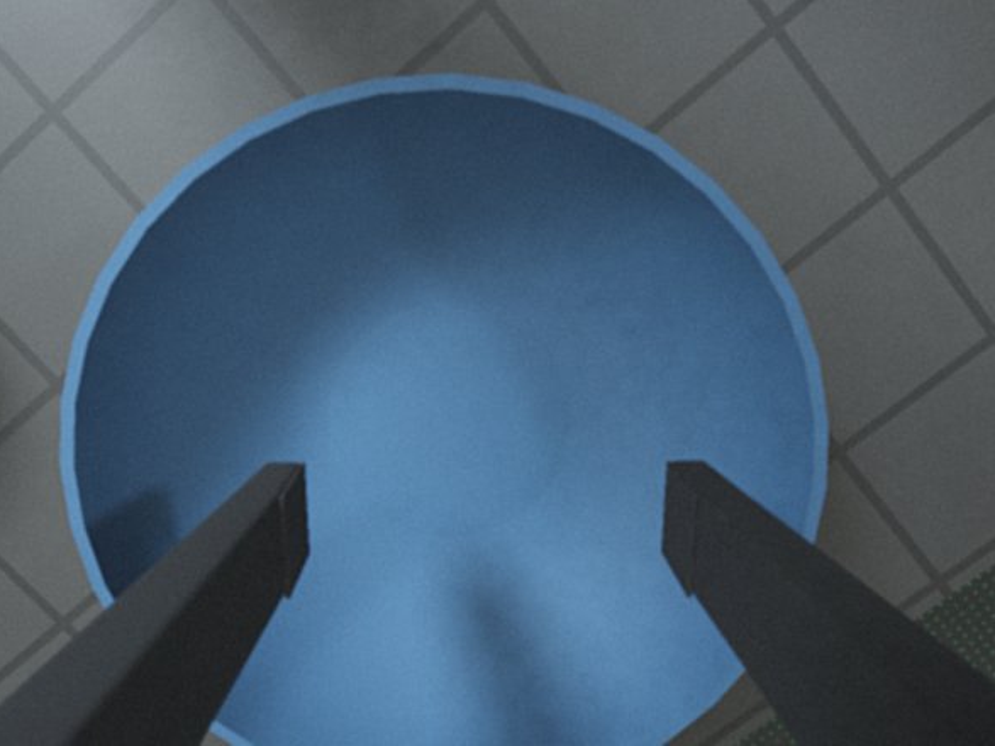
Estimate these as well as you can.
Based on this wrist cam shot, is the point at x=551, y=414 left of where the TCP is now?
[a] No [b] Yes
[a] No

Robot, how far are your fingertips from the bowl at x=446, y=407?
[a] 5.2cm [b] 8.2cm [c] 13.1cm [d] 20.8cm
[a] 5.2cm

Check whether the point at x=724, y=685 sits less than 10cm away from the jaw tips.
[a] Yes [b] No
[a] Yes

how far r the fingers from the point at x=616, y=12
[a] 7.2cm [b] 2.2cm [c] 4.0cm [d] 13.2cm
[d] 13.2cm

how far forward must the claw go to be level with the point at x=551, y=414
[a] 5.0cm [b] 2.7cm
[a] 5.0cm

